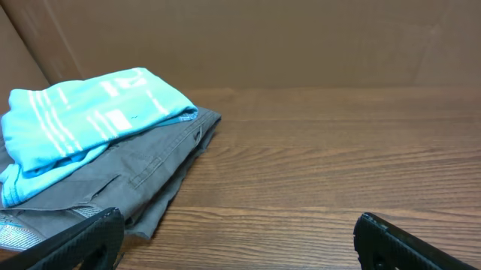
> Distance, please: fingertips to the grey garment at pixel (129, 181). [cm] No need to be exact. Reply in plain English.
It's 19cm.
